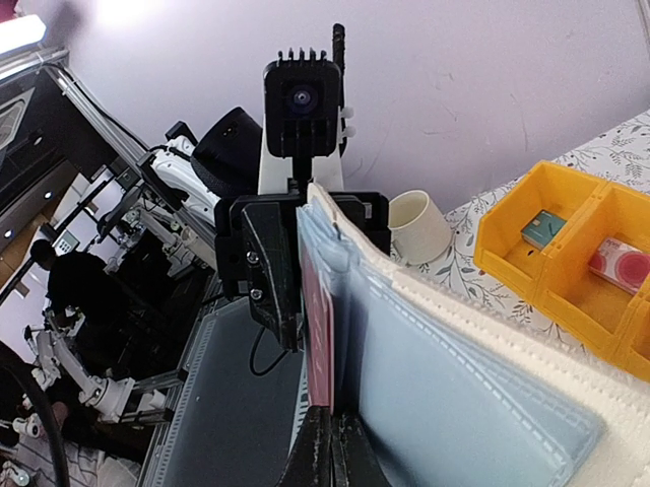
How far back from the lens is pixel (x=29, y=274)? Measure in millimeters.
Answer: 2521 millimeters
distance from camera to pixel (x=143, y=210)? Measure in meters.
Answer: 1.218 meters
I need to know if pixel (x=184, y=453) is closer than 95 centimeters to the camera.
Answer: yes
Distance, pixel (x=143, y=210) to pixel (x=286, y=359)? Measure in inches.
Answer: 37.5 inches
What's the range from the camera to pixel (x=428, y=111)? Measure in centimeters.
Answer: 56.0 centimeters
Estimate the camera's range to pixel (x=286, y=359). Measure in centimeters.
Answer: 59.6 centimeters
